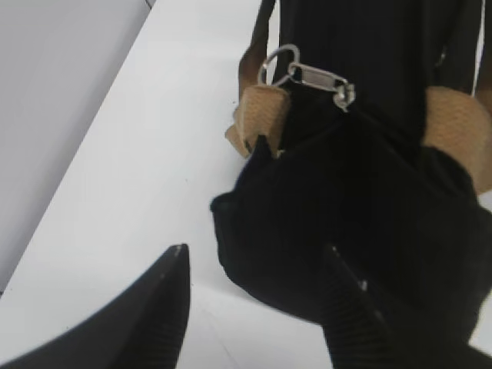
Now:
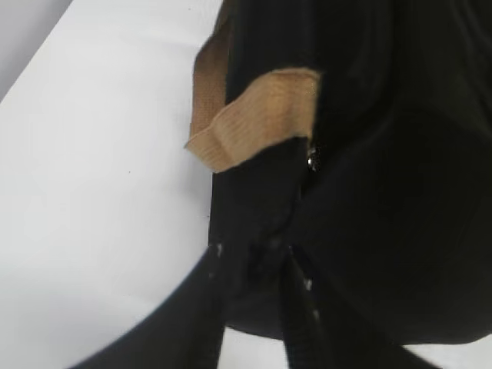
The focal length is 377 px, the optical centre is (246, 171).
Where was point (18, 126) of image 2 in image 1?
[103, 149]
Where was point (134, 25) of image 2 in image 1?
[186, 56]
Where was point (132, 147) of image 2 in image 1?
[187, 157]
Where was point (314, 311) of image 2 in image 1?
on the gripper
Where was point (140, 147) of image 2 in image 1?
[193, 156]
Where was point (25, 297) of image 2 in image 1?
[114, 280]
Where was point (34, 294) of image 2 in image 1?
[119, 278]
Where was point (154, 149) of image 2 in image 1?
[204, 157]
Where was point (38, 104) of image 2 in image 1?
[116, 130]
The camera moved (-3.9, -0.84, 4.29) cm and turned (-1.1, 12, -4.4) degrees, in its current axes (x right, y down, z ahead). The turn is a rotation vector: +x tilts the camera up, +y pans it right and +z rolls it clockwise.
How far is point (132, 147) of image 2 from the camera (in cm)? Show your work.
In image 1: (187, 157)
Lens distortion: small
With the camera's turn undone = (187, 157) rotated by (1.1, -12, 4.4) degrees = (104, 141)
Disparity in x = 104 - 132 = -28 px
Pixels from centre = 104 - 246 = -142 px
Depth = (focal length * move right - pixels from centre * move ahead) / disparity = (377 * (-3.9) - (-142) * 4.29) / (-28) = (-1470.3 - (-609.18)) / (-28) = -861.12 / (-28) = 30.8 cm
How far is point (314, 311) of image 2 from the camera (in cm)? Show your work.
In image 1: it moves with the camera, so can't triangulate
Estimated depth ~ 8.0 cm
